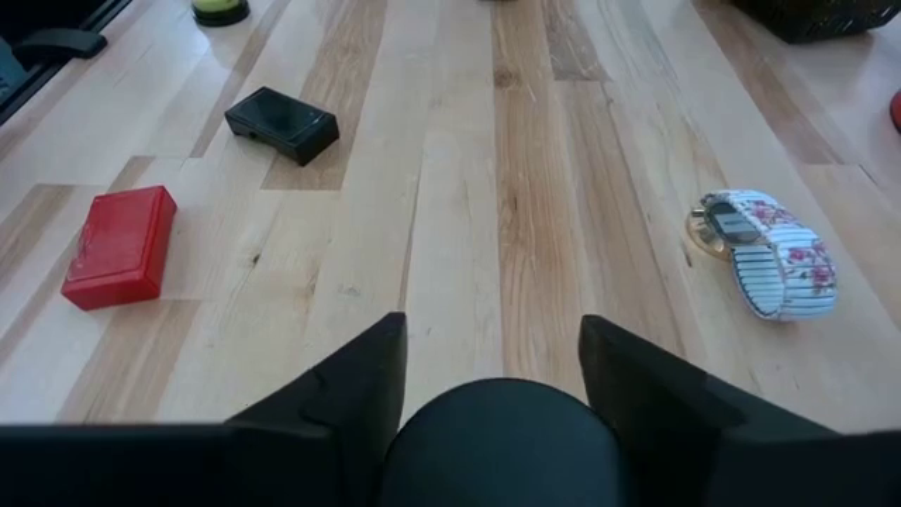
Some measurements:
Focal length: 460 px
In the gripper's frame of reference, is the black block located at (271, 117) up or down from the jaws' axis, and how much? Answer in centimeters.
Up 3.9 centimeters.

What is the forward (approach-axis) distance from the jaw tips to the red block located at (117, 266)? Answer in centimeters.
9.5 centimeters.

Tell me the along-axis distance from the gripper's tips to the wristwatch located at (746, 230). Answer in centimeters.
10.6 centimeters.

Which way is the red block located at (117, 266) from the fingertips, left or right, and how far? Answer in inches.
Left 6.4 inches.

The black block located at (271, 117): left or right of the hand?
Left.

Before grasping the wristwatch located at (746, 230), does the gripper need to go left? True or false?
False.

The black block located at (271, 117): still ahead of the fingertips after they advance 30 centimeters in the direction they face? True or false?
False.

